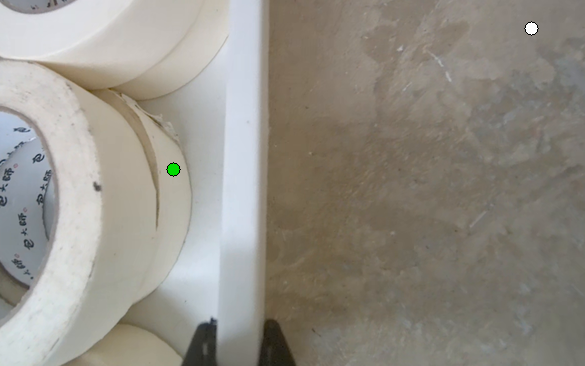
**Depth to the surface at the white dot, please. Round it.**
7 inches

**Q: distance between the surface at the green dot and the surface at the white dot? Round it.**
7 inches

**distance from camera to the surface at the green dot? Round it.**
6 inches

